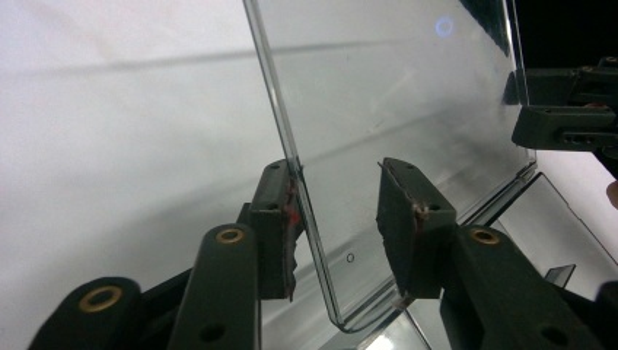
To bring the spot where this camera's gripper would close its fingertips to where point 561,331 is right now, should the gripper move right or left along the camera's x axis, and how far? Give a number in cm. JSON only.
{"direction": "right", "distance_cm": 2.7}

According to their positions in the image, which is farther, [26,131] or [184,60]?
[184,60]

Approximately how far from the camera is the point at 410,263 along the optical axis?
77mm

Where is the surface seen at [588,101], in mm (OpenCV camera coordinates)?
(179, -47, 201)

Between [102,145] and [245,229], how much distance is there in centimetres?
10.2

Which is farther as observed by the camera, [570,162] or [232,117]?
[570,162]

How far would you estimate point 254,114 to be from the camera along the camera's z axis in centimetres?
18.0

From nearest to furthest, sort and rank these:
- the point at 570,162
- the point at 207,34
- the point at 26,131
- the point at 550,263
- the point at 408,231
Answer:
the point at 408,231 < the point at 26,131 < the point at 207,34 < the point at 550,263 < the point at 570,162

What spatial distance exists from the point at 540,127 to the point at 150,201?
195 millimetres

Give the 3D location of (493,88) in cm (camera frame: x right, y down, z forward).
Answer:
(11.6, -5.5, 19.8)

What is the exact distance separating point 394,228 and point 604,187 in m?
0.383

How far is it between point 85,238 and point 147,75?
0.289 feet

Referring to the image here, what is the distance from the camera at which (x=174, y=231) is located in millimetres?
132

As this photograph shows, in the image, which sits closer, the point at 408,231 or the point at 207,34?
the point at 408,231

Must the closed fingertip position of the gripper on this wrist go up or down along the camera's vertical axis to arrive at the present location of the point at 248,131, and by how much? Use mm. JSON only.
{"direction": "up", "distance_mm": 31}

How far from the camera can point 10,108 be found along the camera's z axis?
0.128 metres

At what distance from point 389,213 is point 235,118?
11.0 cm

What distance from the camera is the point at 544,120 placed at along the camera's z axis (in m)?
0.163

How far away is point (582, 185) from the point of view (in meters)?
0.316

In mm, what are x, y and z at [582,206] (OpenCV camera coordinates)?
(256, 29, 295)

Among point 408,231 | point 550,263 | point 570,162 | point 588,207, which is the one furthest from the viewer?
point 570,162

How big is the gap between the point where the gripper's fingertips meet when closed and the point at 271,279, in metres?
0.044

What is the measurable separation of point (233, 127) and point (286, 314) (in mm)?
97

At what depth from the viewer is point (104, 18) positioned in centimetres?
16.9

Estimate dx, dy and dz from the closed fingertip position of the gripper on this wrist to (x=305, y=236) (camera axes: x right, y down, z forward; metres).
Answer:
(-0.011, 0.023, 0.041)

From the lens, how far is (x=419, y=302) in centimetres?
16.4

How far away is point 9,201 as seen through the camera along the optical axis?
0.370 ft
